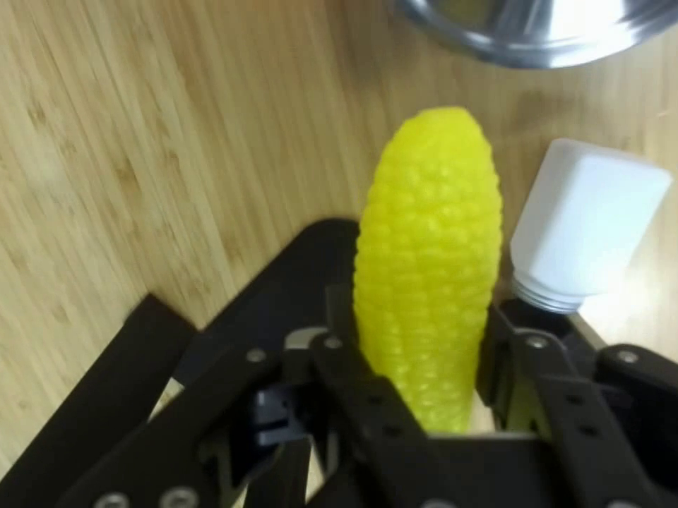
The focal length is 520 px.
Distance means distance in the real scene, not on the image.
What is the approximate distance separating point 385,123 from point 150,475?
18.4cm

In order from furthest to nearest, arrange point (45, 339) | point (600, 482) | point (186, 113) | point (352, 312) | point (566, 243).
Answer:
point (45, 339) > point (186, 113) > point (566, 243) > point (352, 312) > point (600, 482)

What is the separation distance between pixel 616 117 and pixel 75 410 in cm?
25.7

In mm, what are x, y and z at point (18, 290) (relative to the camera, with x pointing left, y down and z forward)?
(182, 21, 286)

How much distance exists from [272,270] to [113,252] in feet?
0.284

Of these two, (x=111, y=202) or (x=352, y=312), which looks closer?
(x=352, y=312)

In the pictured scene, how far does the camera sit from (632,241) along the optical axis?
21.9 cm

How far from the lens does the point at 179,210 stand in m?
0.258

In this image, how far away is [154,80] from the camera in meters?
0.231

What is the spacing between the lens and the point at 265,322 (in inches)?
10.89

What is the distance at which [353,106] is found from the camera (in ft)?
0.754

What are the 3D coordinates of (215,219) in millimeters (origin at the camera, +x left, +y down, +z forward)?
(62, -17, 259)

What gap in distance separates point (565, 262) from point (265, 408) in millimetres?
154

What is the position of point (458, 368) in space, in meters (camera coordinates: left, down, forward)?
(-0.033, 0.032, 0.146)

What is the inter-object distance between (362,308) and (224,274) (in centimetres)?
14.3

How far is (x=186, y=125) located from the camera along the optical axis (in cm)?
23.9

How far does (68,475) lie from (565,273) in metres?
0.208

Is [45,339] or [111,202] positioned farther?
[45,339]

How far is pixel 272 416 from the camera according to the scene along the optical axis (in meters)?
0.116

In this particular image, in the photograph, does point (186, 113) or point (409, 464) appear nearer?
point (409, 464)

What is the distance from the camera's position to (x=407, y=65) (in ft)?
0.723

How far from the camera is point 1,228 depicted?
0.885 feet

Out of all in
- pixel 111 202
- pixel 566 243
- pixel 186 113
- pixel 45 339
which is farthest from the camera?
pixel 45 339
